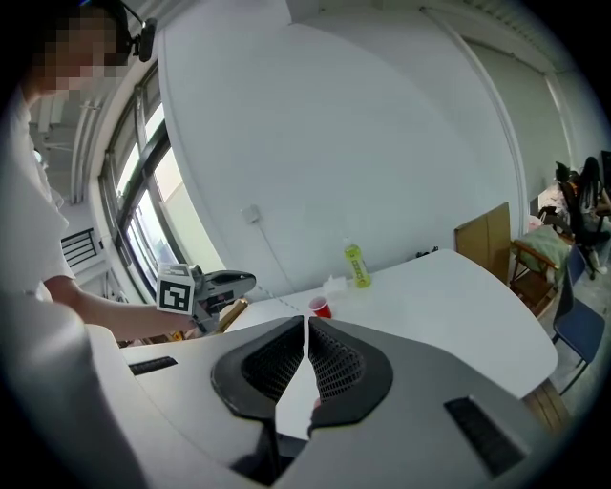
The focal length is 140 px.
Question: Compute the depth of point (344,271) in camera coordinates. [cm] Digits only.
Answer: 79

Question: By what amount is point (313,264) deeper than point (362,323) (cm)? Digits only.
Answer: 39

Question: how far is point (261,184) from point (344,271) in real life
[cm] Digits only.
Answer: 65

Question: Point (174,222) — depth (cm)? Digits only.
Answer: 126

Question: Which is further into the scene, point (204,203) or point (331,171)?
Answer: point (204,203)

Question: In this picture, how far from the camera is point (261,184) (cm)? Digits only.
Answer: 71

